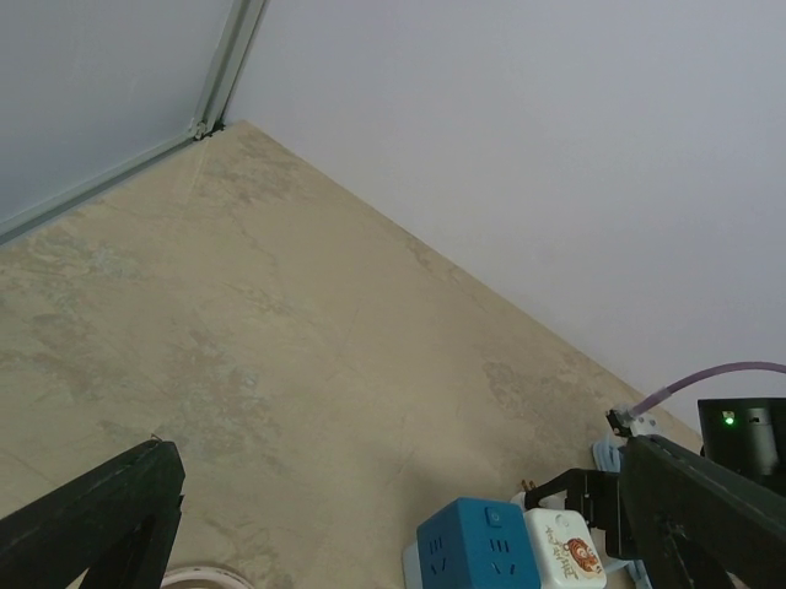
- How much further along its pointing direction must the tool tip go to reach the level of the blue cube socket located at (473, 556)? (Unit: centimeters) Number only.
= 13.9
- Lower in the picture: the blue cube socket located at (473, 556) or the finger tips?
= the blue cube socket located at (473, 556)
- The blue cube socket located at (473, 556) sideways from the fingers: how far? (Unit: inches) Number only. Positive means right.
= 2.0
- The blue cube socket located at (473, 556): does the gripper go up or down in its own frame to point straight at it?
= down
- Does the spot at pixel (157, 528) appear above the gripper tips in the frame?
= no
